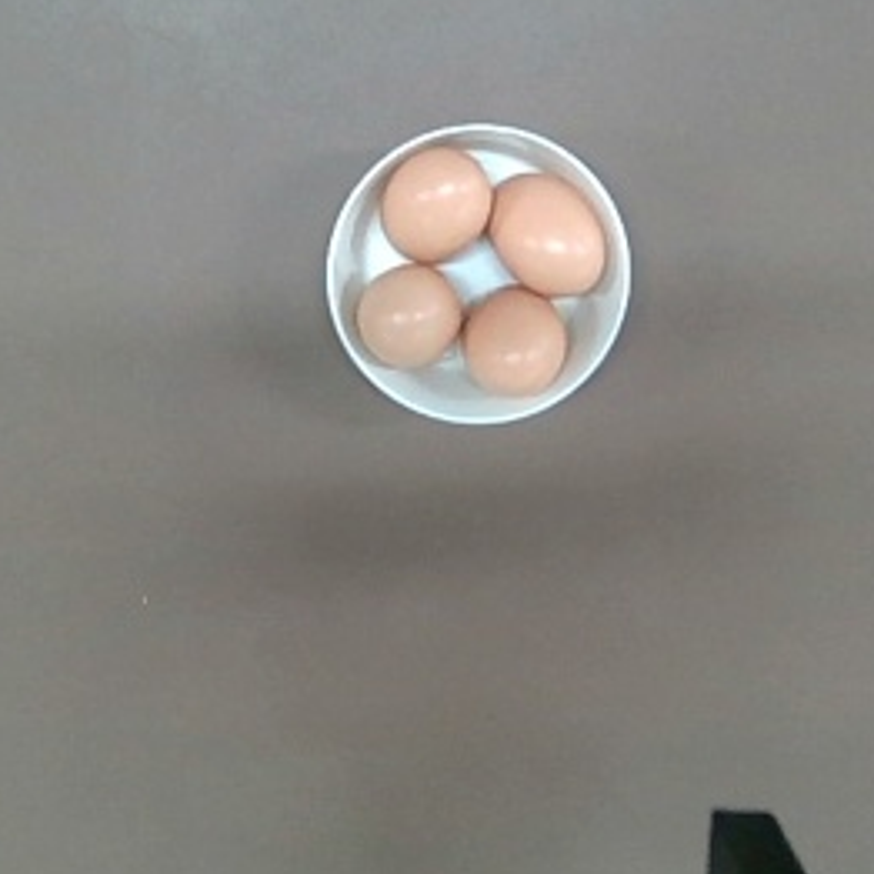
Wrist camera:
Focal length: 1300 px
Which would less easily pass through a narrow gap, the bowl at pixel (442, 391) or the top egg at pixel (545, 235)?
The bowl
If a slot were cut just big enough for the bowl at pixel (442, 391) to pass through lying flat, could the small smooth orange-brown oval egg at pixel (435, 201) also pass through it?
Yes
